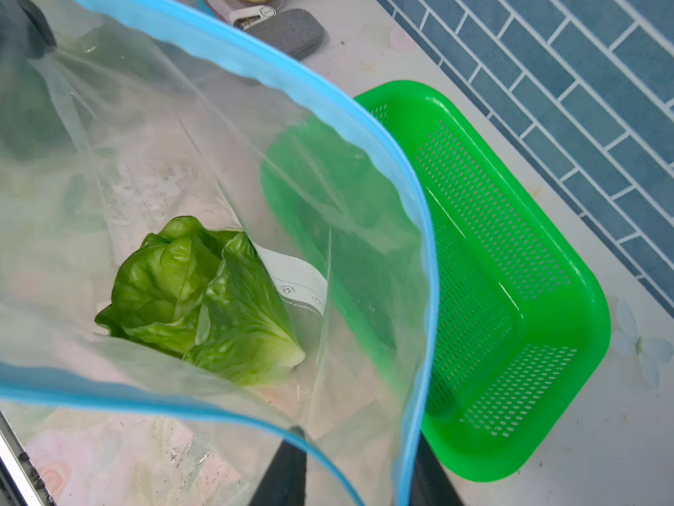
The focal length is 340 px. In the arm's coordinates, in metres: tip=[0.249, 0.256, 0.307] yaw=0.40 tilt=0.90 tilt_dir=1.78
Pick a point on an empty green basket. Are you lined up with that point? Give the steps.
Empty green basket: pixel (510, 298)
Spot straight below the gripper: (281, 411)
Offset right in the image ~ 0.297 m
Offset up in the image ~ 0.133 m
Image right, in the arm's axes = (cos(yaw), sin(yaw)) = (cos(0.40), sin(0.40)) = (0.921, 0.389)
Image up, in the arm's axes = (-sin(yaw), cos(yaw)) = (-0.389, 0.921)
Move = offset right * image right + offset up * image up = 0.297 * (0.921, 0.389) + 0.133 * (-0.389, 0.921) = (0.222, 0.238) m
Target = tip + move = (0.249, 0.256) + (0.222, 0.238) = (0.471, 0.494) m
Length of the move = sqrt(0.222**2 + 0.238**2) = 0.325 m
Lined up (within 0.02 m)? 0.325 >= 0.02, so no
